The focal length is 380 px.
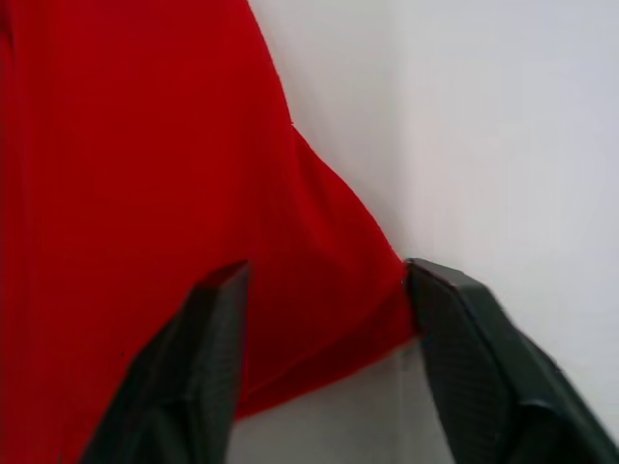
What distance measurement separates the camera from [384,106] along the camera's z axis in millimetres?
112

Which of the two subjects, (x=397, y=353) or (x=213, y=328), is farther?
(x=397, y=353)

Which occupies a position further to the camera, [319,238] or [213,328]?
[319,238]

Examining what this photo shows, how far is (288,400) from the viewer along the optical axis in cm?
9.2

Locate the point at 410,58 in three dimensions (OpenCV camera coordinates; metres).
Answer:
(0.031, -0.052, 0.114)

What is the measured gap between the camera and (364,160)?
11.0cm

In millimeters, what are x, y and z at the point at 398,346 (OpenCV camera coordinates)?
(22, 28, 91)

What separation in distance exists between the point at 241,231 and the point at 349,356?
42mm

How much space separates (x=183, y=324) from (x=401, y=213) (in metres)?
0.065

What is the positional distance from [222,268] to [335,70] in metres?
0.072

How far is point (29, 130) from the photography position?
0.400 feet

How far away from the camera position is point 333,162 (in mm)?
110

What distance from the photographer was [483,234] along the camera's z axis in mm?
101

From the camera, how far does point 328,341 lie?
91 mm

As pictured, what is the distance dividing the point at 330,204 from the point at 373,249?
0.054ft

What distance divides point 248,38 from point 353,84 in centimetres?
3.4

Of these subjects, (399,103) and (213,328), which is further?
(399,103)

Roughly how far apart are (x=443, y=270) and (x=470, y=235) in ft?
0.080

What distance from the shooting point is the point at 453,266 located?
0.328 feet

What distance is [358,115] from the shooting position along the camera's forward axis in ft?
0.371

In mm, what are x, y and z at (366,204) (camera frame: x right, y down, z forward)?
(15, -7, 103)
